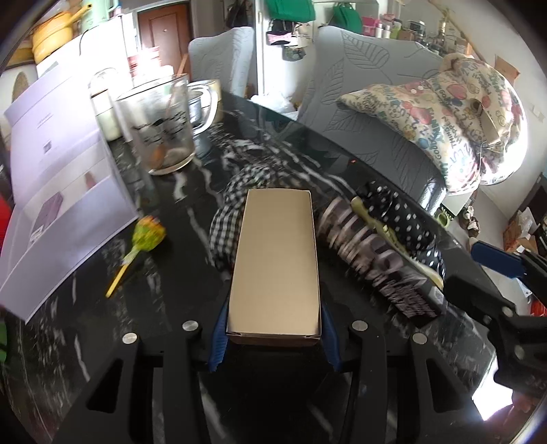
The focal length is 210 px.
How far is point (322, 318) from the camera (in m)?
0.090
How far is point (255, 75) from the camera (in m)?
1.643
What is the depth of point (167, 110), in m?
0.166
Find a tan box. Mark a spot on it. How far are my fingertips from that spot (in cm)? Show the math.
Where the fingertips would meet: pixel (272, 286), depth ≈ 13.1 cm
Tan box: pixel (274, 306), depth ≈ 9.1 cm
Ahead = object depth - fingertip depth = 9.1 - 13.1 = -4.0 cm
Right of the fingertips ≈ 0.1 cm
Down from the fingertips ≈ -0.1 cm
Straight-line distance = √(ahead² + right² + down²) = √((-4.0)² + 0.1² + (-0.1)²) = 4.0 cm
